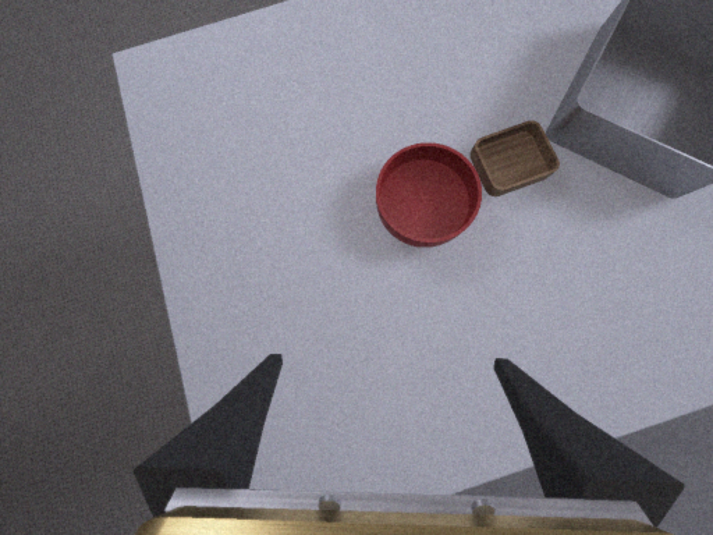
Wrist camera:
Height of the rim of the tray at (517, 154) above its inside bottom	1.5 centimetres
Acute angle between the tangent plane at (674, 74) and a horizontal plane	0°
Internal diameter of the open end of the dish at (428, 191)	9.3 centimetres
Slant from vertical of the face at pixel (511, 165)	90°
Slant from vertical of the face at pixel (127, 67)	90°
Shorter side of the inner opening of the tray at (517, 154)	5.3 centimetres
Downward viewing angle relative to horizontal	80°
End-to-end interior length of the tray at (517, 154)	6.5 centimetres
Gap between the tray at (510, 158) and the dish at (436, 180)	1.4 centimetres
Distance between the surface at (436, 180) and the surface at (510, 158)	8.0 centimetres
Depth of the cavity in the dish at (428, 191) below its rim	2.5 centimetres
